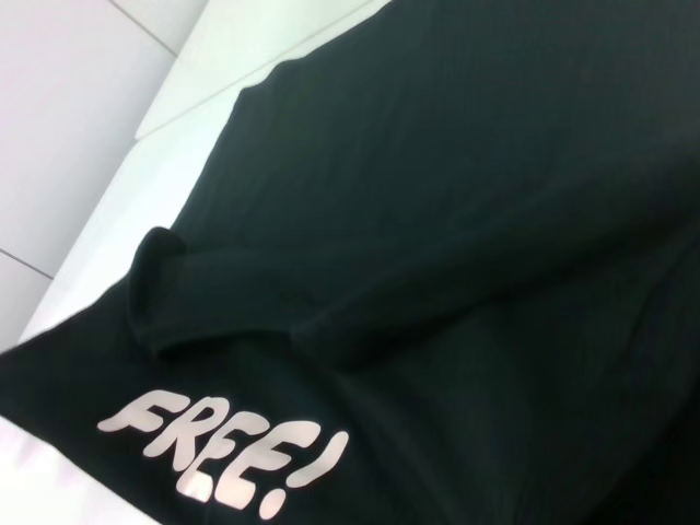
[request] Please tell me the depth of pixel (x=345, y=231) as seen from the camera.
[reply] 405 mm
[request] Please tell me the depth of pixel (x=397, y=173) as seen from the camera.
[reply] 402 mm
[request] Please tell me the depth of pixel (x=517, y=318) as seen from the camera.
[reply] 274 mm
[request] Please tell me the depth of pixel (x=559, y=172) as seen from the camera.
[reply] 305 mm
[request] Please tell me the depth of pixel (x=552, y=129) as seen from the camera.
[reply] 325 mm
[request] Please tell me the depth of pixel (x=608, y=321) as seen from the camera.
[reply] 247 mm
